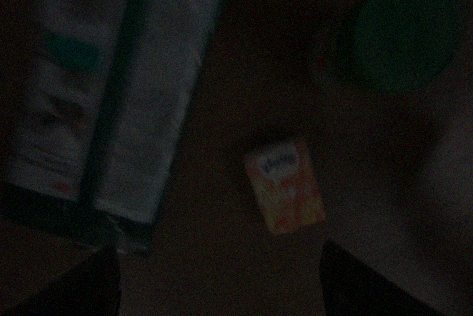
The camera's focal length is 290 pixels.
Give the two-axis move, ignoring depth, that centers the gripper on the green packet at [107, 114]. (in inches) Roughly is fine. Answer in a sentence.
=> Adjust 4 inches to the left and 0 inches up.
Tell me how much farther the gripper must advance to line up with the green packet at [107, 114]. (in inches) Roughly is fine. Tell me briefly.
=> 6 inches from the fingertips.
